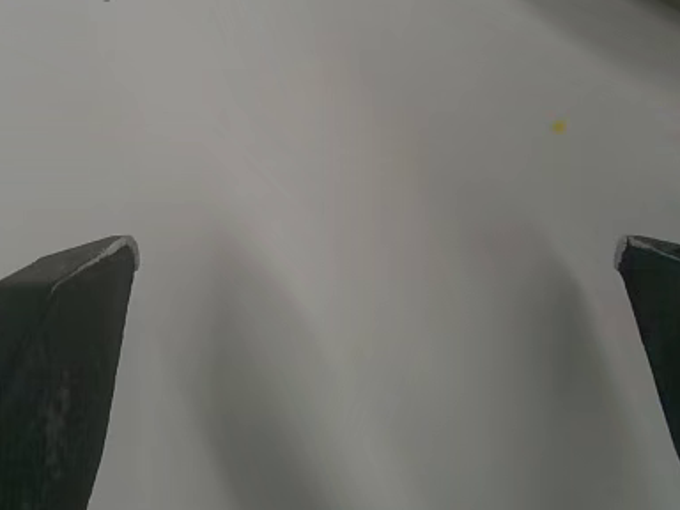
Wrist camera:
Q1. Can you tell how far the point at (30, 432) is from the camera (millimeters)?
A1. Approximately 67 mm

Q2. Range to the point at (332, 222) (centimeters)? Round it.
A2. Approximately 12 cm

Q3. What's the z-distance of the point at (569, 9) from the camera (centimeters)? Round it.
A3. Approximately 12 cm

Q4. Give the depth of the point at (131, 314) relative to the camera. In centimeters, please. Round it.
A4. Approximately 12 cm

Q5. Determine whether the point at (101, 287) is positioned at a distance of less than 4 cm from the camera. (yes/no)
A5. No

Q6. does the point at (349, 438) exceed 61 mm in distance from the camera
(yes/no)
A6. Yes

